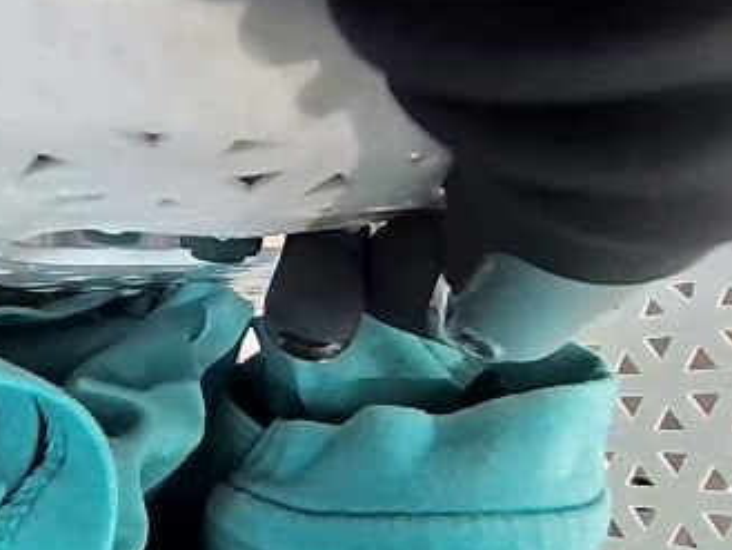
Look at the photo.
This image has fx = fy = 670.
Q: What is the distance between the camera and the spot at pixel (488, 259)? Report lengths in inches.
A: Around 3.8 inches.
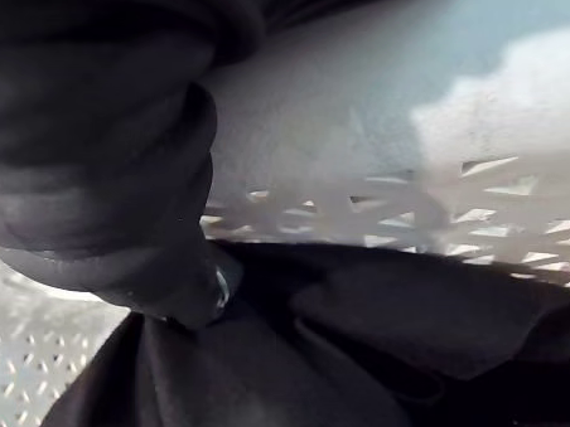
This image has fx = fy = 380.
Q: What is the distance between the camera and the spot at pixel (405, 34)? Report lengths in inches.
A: Around 2.7 inches.
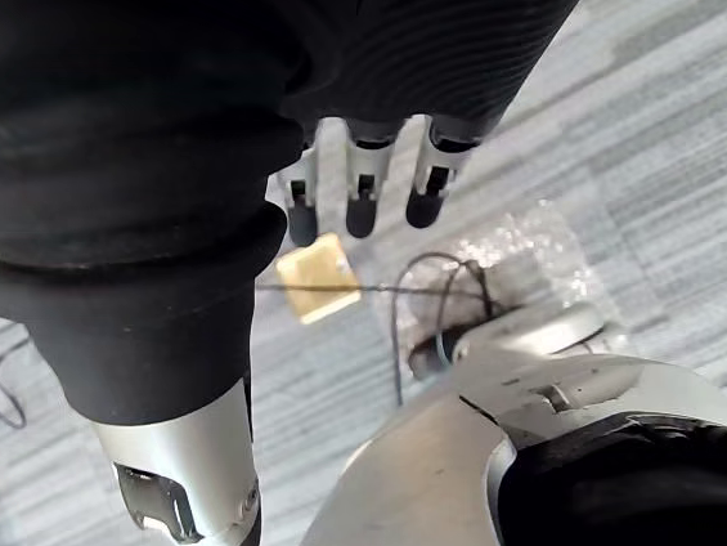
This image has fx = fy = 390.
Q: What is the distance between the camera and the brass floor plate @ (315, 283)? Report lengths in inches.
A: Around 26.0 inches.
